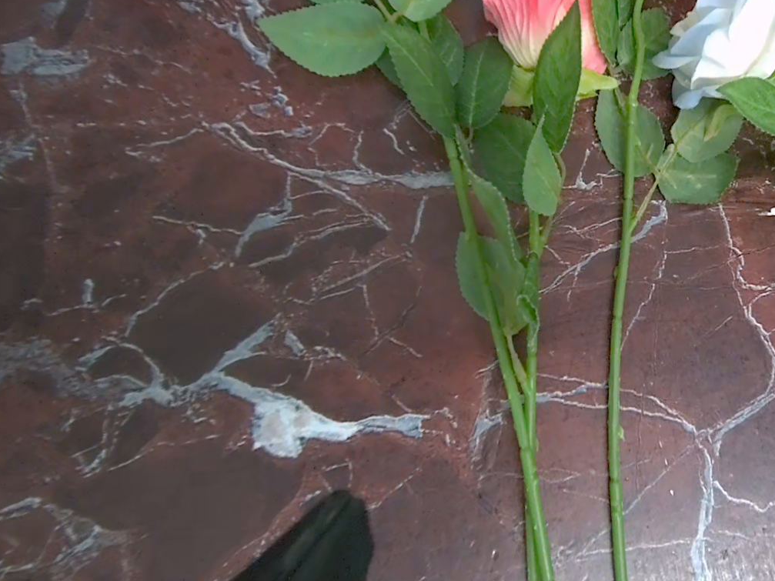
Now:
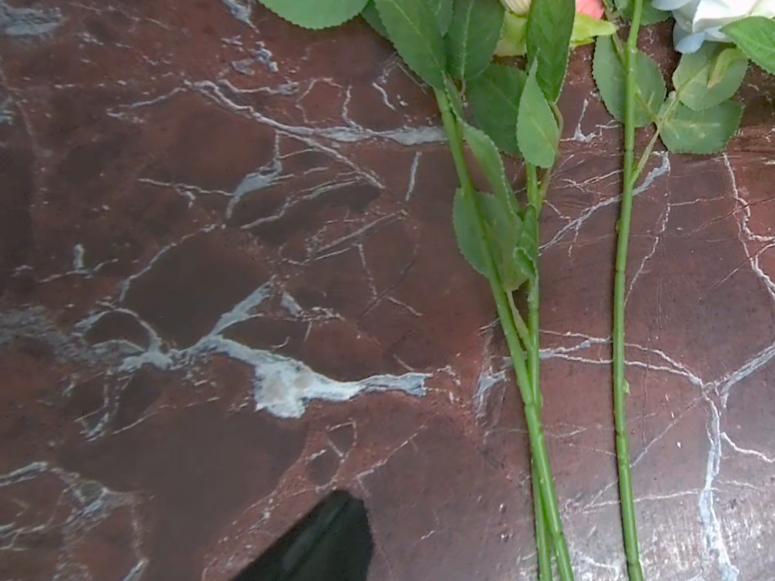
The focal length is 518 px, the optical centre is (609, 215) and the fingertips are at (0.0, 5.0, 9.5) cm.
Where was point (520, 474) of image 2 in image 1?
[513, 520]
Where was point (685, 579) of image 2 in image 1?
out of view
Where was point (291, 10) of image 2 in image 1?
[309, 58]
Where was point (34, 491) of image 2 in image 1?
[25, 528]
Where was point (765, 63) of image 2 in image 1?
[759, 122]
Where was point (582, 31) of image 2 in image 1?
[587, 86]
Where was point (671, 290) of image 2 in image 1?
[666, 337]
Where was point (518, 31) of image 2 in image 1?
[525, 84]
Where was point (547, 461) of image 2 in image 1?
[541, 507]
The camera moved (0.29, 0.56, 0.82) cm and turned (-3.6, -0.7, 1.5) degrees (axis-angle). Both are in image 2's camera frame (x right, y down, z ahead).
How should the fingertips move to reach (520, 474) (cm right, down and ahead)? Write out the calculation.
Match in image 1: (513, 520)
Lens distortion: small
Corrected for the turn = (513, 520) rotated by (3.6, 0.7, -1.5) degrees = (530, 479)
Shift in x = 530 − 520 = 10 px
Pixels from centre = 530 − 609 = -79 px
Depth = (focal length × move right − pixels from centre × move ahead) / shift = (518 × 0.29 − (-79) × 0.82) / 10 = (150.22 − (-64.78)) / 10 = 215 / 10 = 21.5 cm
Right of the camera ≈ -3.7 cm
Down from the camera ≈ 10.1 cm
From the fingertips = (right, down, depth) − fingertips = (-3.7, 10.1, 21.5) − (0.0, 5.0, 9.5) = (-3.7, 5.1, 12.0) cm
Between the fingers? no
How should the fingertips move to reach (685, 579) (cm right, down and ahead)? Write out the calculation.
Match in image 1: out of view, so can't triangulate
Estimated depth ≈ 22.9 cm
Right of the camera ≈ 3.4 cm
Down from the camera ≈ 15.1 cm
From the fingertips = (right, down, depth) − fingertips = (3.4, 15.1, 22.9) − (0.0, 5.0, 9.5) = (3.4, 10.1, 13.4) cm
Between the fingers? no
